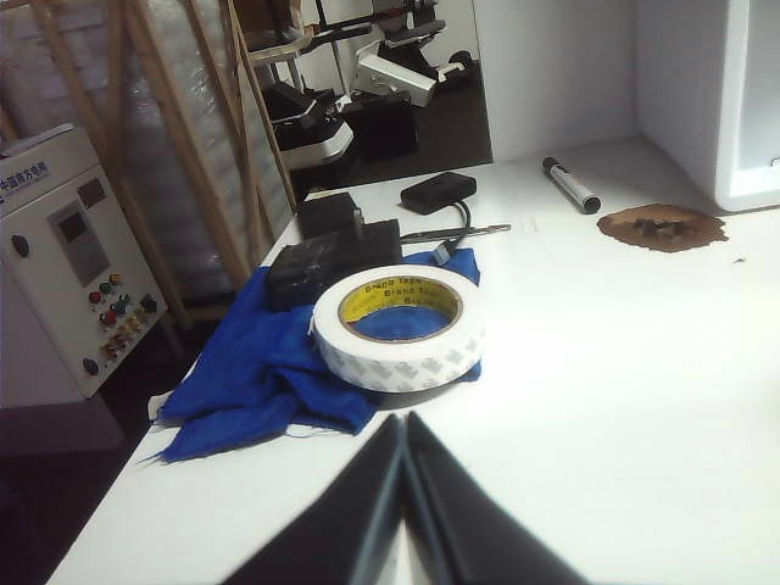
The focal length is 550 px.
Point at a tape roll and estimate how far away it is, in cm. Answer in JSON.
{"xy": [427, 362], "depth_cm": 32.6}
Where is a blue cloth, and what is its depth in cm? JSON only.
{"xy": [261, 378], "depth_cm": 38.3}
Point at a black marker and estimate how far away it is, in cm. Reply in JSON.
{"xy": [556, 173], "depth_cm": 59.8}
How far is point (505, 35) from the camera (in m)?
0.636
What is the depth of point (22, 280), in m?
1.503
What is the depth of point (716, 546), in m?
0.243
